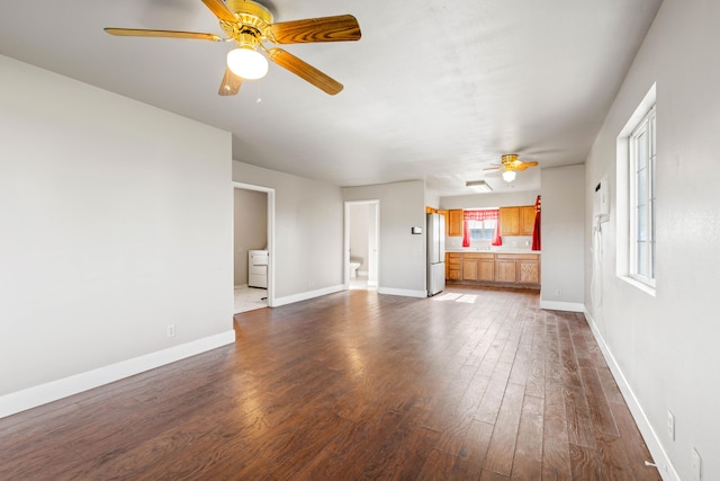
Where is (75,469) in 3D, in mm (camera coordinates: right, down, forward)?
(-1573, 1265, 1774)

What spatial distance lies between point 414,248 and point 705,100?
571cm

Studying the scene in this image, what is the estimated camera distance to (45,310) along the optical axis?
8.13ft

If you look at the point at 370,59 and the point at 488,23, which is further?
the point at 370,59

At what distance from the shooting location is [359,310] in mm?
5609

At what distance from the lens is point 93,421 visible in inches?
88.2

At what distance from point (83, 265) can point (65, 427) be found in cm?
122

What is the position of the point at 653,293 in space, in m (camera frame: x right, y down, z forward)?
(1.80, 0.32, 1.96)

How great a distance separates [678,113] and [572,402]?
2.06 meters

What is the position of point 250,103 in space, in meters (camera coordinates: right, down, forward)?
(-1.04, -1.30, 3.03)

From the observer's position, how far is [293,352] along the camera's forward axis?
11.7 ft

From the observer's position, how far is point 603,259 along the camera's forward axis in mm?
3514

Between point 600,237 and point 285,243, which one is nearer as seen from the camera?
point 600,237

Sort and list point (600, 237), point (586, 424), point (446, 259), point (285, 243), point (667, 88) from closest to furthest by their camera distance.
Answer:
1. point (667, 88)
2. point (586, 424)
3. point (600, 237)
4. point (285, 243)
5. point (446, 259)

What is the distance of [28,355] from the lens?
2393 mm

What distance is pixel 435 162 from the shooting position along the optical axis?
534 cm

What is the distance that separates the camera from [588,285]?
4828 mm

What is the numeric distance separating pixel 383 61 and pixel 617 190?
91.5 inches

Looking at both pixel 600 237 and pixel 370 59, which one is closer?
pixel 370 59

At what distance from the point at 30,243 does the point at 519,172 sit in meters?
6.67

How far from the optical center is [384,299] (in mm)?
6633

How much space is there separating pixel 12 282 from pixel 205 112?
2.08 m

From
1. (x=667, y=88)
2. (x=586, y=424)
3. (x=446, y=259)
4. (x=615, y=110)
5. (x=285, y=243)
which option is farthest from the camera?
(x=446, y=259)
